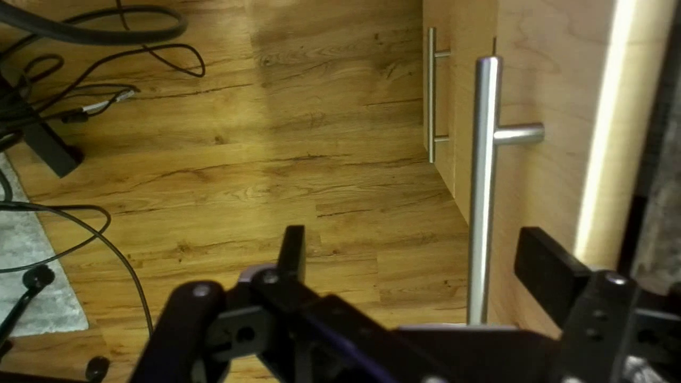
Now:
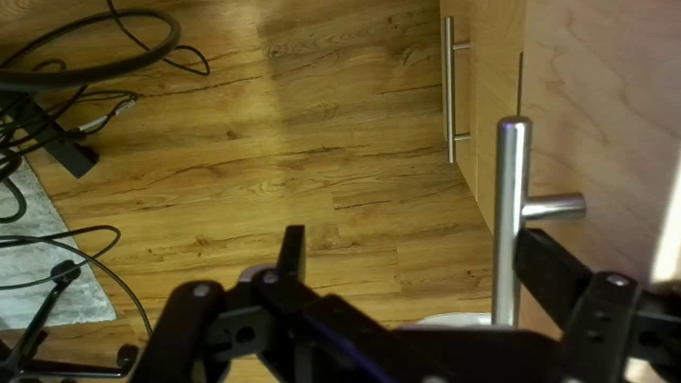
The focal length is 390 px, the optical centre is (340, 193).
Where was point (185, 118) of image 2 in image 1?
[174, 122]
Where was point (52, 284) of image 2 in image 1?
[23, 289]
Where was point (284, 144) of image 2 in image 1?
[271, 150]
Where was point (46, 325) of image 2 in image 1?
[12, 335]
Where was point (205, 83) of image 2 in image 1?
[196, 88]
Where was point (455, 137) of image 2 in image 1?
[435, 138]
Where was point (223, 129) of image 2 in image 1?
[212, 134]
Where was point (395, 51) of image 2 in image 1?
[380, 66]
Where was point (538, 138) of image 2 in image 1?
[507, 92]
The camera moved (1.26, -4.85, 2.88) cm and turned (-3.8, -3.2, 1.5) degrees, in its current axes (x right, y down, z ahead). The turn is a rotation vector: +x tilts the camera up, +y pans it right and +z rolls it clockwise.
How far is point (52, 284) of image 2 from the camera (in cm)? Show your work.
Same point in image 1: (23, 289)
Lens distortion: small
Corrected for the turn = (23, 289) rotated by (3.8, 3.2, -1.5) degrees = (64, 266)
Shift in y = 266 - 284 = -18 px
Pixels from centre = 266 - 193 = 73 px
Depth = (focal length × move down - pixels from centre × move ahead) / shift = (390 × (-4.85) - 73 × 2.88) / (-18) = (-1891.5 - 210.24) / (-18) = -2101.74 / (-18) = 116.8 cm
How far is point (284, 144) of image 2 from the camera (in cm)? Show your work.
Same point in image 1: (271, 150)
Lens distortion: small
Corrected for the turn = (271, 150) rotated by (3.8, 3.2, -1.5) degrees = (291, 126)
Shift in y = 126 - 144 = -18 px
Pixels from centre = 126 - 193 = -67 px
Depth = (focal length × move down - pixels from centre × move ahead) / shift = (390 × (-4.85) - (-67) × 2.88) / (-18) = (-1891.5 - (-192.96)) / (-18) = -1698.54 / (-18) = 94.4 cm
